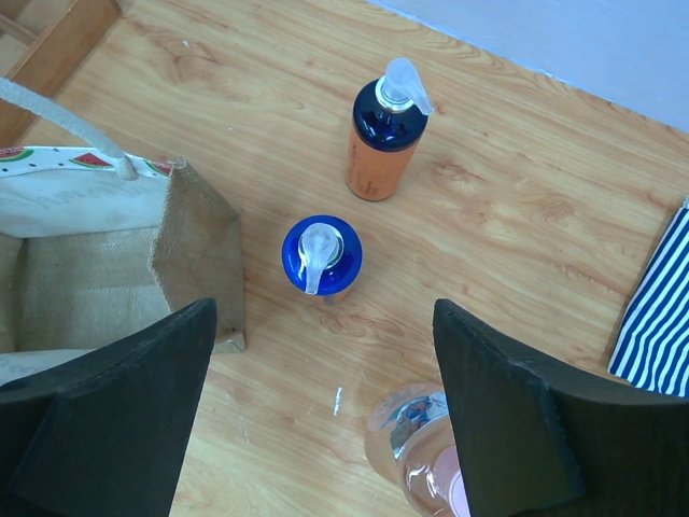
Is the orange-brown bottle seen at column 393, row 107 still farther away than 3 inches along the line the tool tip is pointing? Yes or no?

yes

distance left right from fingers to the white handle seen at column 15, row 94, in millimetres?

left by 154 millimetres

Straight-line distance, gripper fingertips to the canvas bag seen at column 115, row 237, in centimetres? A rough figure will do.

about 34 centimetres

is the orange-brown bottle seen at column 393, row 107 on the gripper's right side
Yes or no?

yes

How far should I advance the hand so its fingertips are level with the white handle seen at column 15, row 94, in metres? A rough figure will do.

about 0.11 metres

